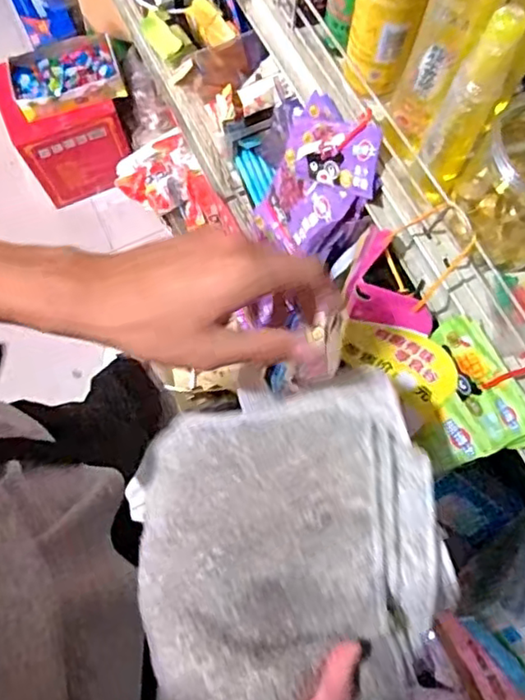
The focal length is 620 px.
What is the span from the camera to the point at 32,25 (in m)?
1.405

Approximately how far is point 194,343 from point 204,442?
9.4cm

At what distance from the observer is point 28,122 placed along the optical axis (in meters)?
1.333

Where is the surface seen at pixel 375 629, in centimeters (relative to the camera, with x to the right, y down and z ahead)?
(6.3, 15.1, 37.2)

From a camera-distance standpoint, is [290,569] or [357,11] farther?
[357,11]

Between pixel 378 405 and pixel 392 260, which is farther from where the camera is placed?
pixel 392 260

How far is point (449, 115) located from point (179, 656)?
356 millimetres

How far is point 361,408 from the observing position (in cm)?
42.0

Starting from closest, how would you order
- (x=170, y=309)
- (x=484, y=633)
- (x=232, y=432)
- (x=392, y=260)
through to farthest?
(x=170, y=309) < (x=232, y=432) < (x=392, y=260) < (x=484, y=633)

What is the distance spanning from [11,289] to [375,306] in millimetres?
253

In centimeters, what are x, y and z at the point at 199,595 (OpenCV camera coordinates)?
(-3.5, 13.6, 38.2)

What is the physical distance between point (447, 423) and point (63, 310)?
31.2 centimetres

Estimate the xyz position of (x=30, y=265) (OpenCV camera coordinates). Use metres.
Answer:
(-0.129, -0.048, 0.346)

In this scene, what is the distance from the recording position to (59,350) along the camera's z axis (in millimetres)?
1492

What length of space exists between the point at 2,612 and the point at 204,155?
28.97 inches

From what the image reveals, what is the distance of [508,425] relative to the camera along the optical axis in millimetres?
450

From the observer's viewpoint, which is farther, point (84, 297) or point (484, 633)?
point (484, 633)

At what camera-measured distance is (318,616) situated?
38.2 cm

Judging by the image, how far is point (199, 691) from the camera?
0.363m

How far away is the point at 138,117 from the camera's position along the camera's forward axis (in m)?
1.428

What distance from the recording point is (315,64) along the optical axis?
514 mm

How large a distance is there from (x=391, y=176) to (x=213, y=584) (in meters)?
0.325

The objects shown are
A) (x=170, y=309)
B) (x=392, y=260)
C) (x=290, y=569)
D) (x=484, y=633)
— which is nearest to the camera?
(x=170, y=309)
